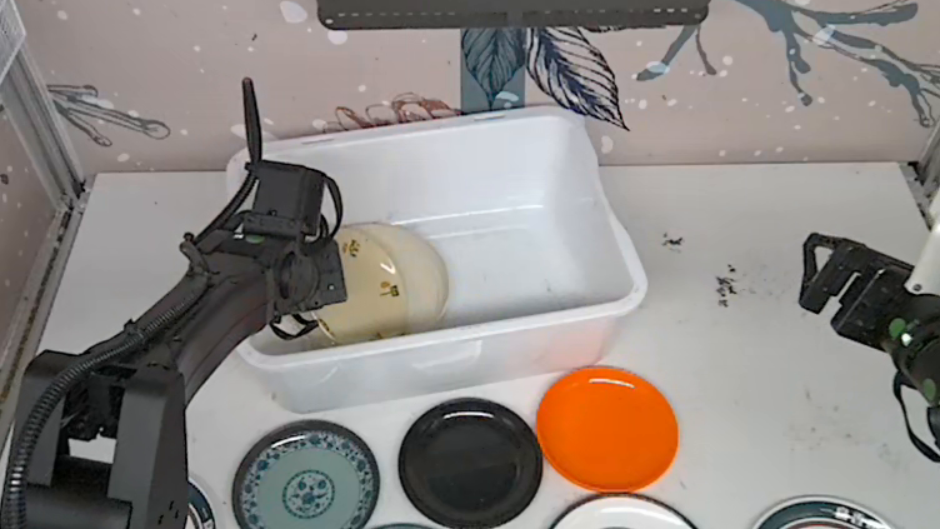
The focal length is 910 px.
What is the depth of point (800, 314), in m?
1.096
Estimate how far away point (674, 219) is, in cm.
121.8
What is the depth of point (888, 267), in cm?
68.6
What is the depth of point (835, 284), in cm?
71.0
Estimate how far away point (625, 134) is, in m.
1.258
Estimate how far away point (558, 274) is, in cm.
113.0
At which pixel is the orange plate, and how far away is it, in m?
(604, 427), 0.978 m
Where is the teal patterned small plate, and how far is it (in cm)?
(331, 510), 92.8 cm
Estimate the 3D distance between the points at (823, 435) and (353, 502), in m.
0.510
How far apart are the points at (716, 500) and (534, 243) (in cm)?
39.8
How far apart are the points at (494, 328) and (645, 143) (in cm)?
48.0
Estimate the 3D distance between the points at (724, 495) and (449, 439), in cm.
29.2
